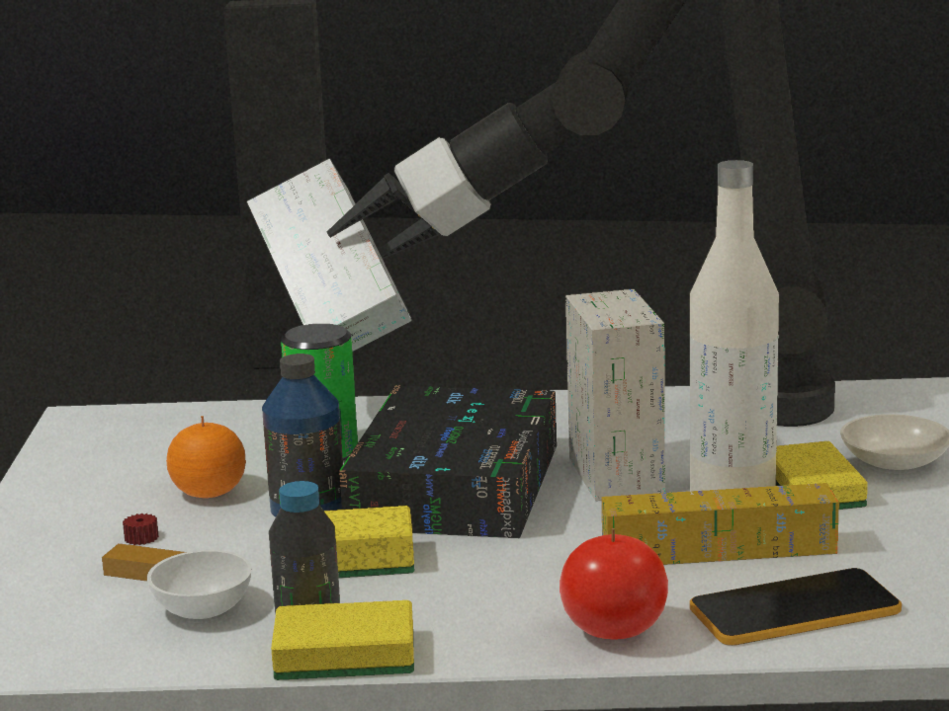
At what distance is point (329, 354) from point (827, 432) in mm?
485

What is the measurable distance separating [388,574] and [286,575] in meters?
0.13

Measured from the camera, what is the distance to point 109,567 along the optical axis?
1559 mm

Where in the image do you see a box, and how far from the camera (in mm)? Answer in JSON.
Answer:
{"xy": [455, 458], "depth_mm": 1624}

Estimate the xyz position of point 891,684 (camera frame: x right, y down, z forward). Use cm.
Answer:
(30.7, 24.3, 137.5)

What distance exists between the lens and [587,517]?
163.5cm

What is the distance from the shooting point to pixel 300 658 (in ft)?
4.52

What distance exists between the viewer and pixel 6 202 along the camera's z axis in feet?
17.21

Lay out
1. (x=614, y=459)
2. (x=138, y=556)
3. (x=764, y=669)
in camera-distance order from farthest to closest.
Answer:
(x=614, y=459) > (x=138, y=556) > (x=764, y=669)

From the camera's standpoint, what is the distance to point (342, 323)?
5.896 feet

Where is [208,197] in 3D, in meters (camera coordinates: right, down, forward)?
(-0.731, -0.435, 5.130)

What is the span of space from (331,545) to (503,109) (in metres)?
0.55

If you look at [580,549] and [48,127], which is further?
[48,127]

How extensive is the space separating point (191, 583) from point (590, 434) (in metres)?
0.38

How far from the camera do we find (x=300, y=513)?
1.43 meters

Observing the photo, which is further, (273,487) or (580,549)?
(273,487)

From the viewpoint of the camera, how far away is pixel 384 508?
1.58 m

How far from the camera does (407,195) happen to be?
71.21 inches
